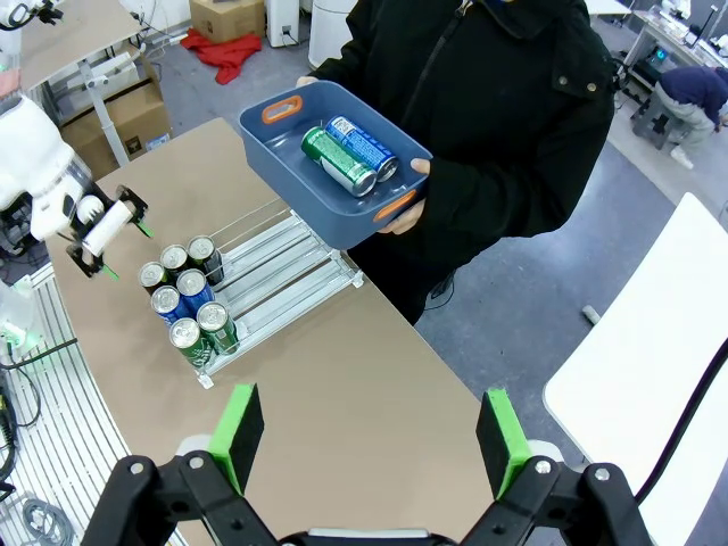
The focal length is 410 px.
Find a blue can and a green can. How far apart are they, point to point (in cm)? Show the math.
Blue can: at (353, 137), depth ≈ 63.7 cm
Green can: at (355, 175), depth ≈ 61.3 cm
Offset in the image plane ≈ 7.3 cm
Depth offset = 63.7 - 61.3 = 2.4 cm
Distance = √(offset in the image plane² + depth offset²) = √(7.3² + 2.4²) = 7.7 cm
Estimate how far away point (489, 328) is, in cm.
183.0
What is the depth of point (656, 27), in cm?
236.9
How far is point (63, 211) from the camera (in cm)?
41.3
